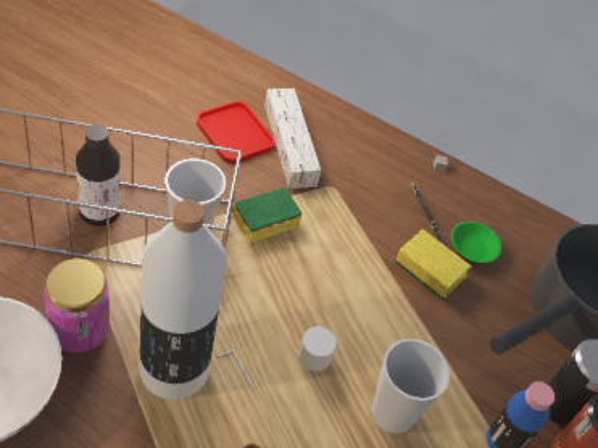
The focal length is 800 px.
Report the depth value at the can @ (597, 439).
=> 93.2 cm.
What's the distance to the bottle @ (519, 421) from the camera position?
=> 95.1 cm.
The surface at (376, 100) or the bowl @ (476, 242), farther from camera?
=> The surface at (376, 100).
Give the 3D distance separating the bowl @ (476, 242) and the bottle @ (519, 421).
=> 34.3 cm.
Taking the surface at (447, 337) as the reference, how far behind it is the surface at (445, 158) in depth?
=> 19.7 cm.
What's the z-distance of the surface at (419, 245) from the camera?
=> 116.8 cm.
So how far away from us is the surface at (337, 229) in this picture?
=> 120.5 cm.
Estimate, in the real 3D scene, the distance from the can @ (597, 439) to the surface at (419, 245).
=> 35.8 cm.
